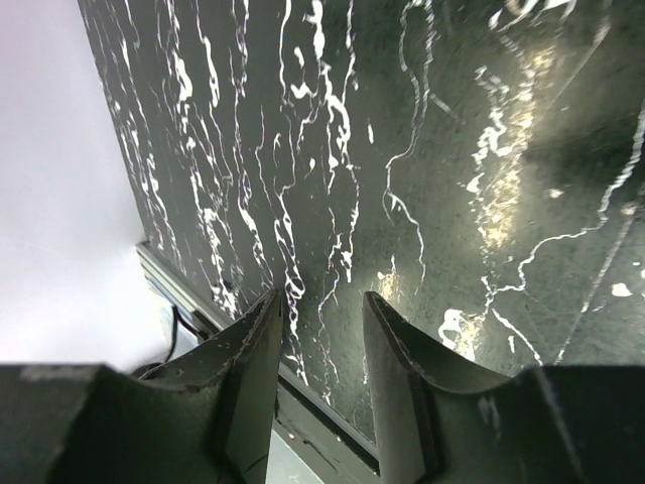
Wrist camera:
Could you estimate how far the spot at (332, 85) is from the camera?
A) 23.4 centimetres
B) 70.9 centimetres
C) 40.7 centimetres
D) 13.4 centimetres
A
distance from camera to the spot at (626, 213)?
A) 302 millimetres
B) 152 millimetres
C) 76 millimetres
B
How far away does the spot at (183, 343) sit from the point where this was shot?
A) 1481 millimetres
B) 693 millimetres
B
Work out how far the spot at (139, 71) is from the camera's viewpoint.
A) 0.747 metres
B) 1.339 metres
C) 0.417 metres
C
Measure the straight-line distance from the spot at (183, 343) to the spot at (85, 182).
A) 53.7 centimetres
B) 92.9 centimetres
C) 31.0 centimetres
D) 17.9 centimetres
C
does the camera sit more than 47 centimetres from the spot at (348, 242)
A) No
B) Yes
A
